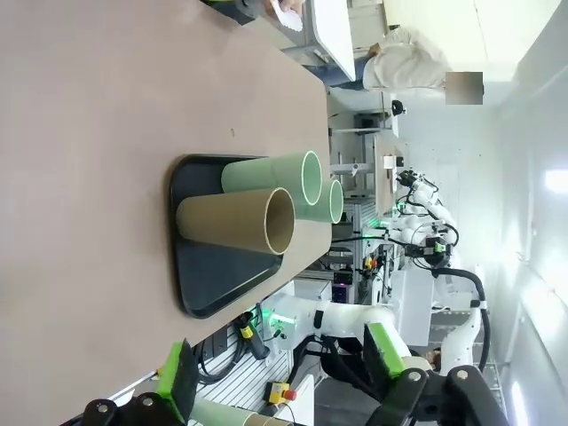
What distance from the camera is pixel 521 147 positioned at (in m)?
3.468

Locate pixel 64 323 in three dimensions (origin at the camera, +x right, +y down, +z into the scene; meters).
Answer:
(-0.245, 0.118, 0.287)

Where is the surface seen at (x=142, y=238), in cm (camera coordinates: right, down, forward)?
(-18.7, 2.7, 39.8)

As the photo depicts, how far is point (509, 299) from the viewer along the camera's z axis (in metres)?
3.688

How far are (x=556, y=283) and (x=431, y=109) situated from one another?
10.396 ft

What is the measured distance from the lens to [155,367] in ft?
1.336

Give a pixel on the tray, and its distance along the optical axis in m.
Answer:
(214, 284), 0.535 m

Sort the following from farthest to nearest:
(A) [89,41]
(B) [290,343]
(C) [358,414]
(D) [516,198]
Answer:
(D) [516,198]
(C) [358,414]
(B) [290,343]
(A) [89,41]

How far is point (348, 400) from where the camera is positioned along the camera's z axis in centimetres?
353.3

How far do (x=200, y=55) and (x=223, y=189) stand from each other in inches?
9.30

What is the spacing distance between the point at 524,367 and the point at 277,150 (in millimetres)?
4120

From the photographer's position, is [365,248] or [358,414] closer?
[365,248]

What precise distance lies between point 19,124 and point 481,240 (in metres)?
5.309

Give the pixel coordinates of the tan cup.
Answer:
(232,223)

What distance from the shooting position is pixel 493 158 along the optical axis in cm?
411.4

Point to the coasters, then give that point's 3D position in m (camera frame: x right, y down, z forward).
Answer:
(286, 13), at (0.005, -0.440, 0.598)

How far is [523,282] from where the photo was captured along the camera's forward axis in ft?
10.914

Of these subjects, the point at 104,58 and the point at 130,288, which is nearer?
the point at 104,58

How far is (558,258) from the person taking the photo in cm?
248.7

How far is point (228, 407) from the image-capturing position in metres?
0.657
